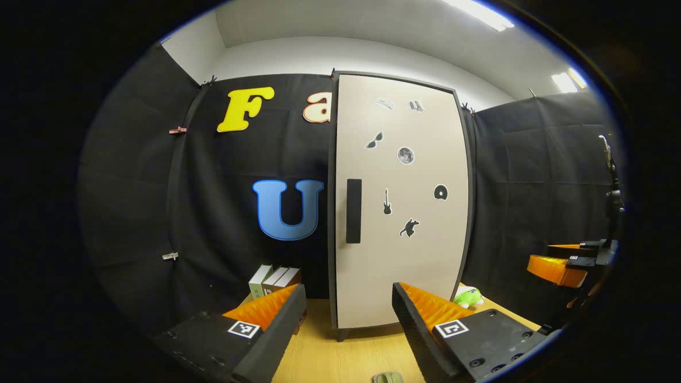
How far from the camera would you say the green plush toy @ (468, 296) is?
A: 34.1 cm
B: 76.9 cm
C: 51.2 cm

C

Of pixel (471, 115) and pixel (347, 191), which has the smaller depth?
A: pixel (471, 115)
B: pixel (347, 191)

B

distance the green plush toy @ (468, 296) and pixel (478, 270)
A: 116.9 cm
B: 72.9 cm
C: 187.4 cm

B

Would you say pixel (478, 270) sits under 80 cm away from the camera?
A: Yes
B: No

B

Pixel (240, 85) closer than 200 cm to the lens?
A: Yes
B: No

A

